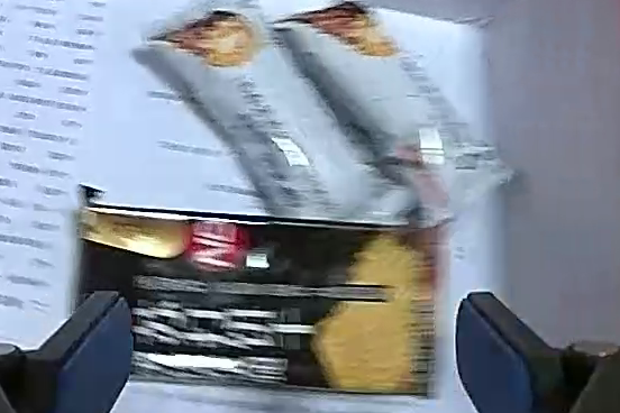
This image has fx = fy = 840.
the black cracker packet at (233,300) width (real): 0.056 m.
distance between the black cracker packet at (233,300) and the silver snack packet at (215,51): 0.086 m.
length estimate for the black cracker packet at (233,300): 0.120 m.
